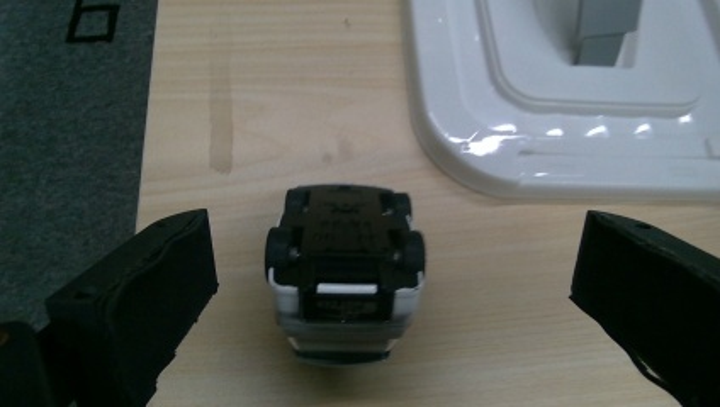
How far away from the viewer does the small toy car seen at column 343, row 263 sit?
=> Approximately 3.6 inches
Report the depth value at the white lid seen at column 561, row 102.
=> Approximately 6.4 inches
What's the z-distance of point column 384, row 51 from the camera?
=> Approximately 7.0 inches
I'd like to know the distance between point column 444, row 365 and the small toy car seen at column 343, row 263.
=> Approximately 2.8 inches
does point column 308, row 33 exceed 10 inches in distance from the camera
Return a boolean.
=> False
